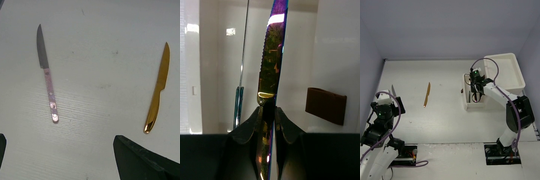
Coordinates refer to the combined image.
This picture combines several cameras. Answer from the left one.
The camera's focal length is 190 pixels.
the gold knife at [157, 96] forward distance from tips along the approach axis:
191mm
fingertips → the pink-handled knife at [48, 86]:
251mm
L/R offset from the gripper to the gold knife at [157, 96]:
right: 184mm
